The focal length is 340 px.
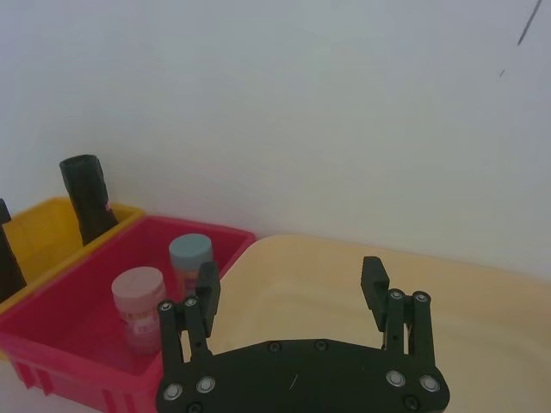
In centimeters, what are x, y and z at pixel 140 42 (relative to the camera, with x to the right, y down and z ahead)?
(-16.7, -20.0, 41.0)

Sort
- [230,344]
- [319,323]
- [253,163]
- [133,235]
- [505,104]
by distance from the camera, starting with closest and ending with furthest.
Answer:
1. [505,104]
2. [230,344]
3. [319,323]
4. [253,163]
5. [133,235]

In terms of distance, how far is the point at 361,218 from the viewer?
403mm

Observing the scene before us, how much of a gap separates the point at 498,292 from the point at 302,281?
0.721 ft

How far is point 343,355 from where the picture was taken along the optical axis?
0.111 m

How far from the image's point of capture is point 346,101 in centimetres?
35.4

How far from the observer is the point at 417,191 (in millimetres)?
368

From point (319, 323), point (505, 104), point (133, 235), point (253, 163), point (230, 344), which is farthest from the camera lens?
point (133, 235)

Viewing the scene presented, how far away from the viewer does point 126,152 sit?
0.479 m

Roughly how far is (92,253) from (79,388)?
168mm

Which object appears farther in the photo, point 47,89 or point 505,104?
point 47,89

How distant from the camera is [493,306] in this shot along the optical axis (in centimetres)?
37.1

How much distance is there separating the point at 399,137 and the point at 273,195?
0.541 feet

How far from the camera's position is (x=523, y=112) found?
30.2cm

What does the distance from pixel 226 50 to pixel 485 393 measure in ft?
1.425

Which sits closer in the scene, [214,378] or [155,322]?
[214,378]

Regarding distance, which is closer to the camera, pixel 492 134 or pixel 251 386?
pixel 251 386

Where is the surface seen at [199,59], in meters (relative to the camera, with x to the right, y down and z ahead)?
(-0.091, -0.171, 0.392)

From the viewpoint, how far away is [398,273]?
0.397 metres

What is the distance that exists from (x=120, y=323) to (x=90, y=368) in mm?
135

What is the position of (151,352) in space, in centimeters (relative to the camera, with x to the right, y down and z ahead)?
(-13.2, 15.3, 35.2)

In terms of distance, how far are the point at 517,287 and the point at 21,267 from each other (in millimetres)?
639

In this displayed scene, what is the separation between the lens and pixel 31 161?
0.552 m
